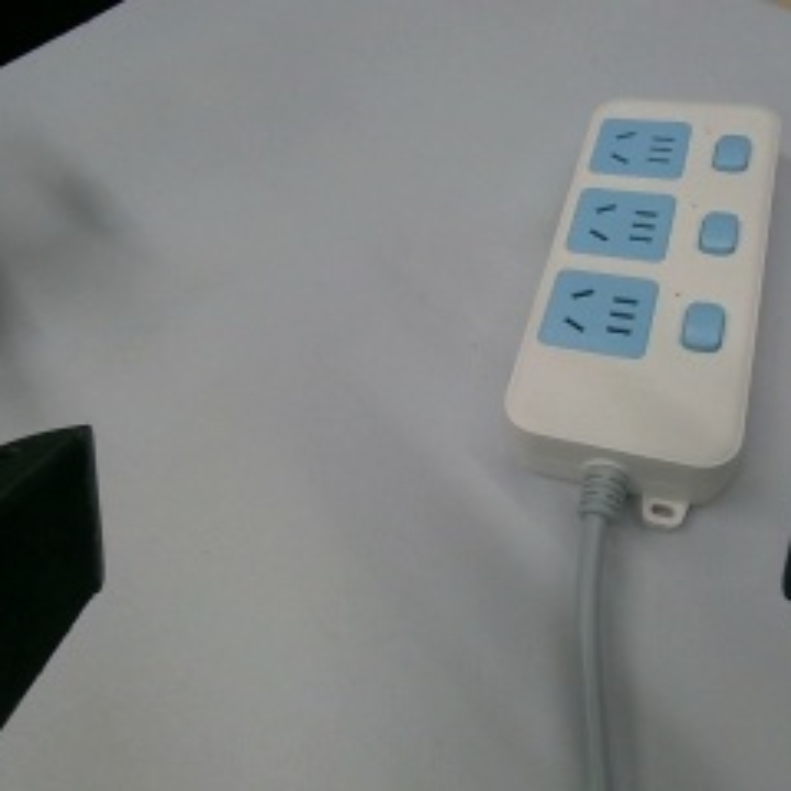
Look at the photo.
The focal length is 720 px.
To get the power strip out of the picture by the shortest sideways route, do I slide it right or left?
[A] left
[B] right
B
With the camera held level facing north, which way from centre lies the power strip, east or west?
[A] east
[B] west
A
